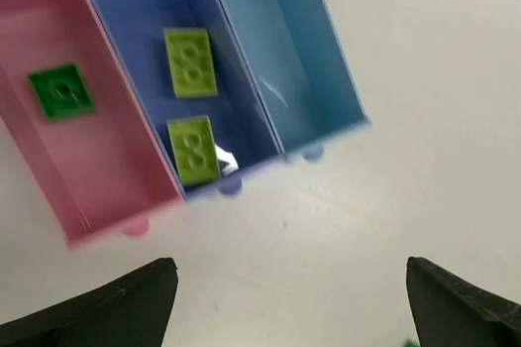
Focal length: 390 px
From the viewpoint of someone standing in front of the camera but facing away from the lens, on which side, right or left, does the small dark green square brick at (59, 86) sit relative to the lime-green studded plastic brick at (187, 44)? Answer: Left.
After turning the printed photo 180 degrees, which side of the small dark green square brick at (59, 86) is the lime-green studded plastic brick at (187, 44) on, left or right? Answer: Left.
